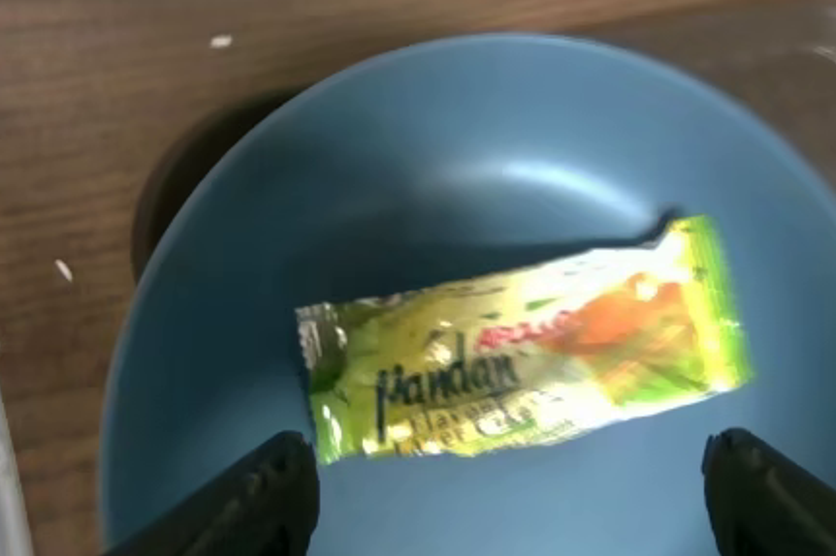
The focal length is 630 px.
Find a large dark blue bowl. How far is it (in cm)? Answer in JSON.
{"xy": [462, 144], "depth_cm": 19.8}
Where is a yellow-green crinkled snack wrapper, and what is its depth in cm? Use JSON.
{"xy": [522, 367], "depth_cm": 17.9}
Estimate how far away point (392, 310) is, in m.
0.175
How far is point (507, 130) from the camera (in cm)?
19.9
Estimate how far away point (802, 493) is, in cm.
7.2
